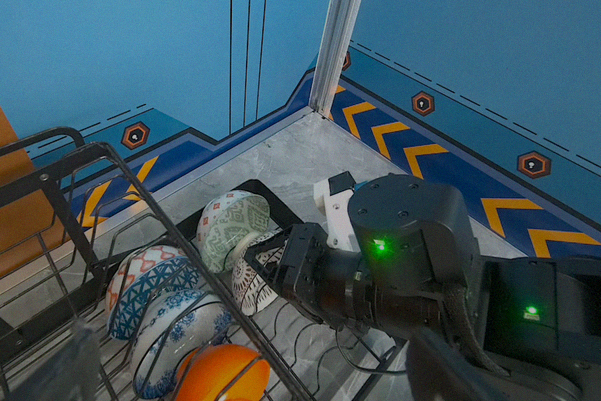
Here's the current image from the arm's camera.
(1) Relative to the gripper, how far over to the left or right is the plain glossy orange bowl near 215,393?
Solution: left 1.3 inches
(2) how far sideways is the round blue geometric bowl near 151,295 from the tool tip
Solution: left 4.2 inches
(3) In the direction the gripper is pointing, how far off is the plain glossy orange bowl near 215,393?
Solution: approximately 4.1 inches
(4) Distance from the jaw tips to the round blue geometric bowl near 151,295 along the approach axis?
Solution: approximately 7.1 inches
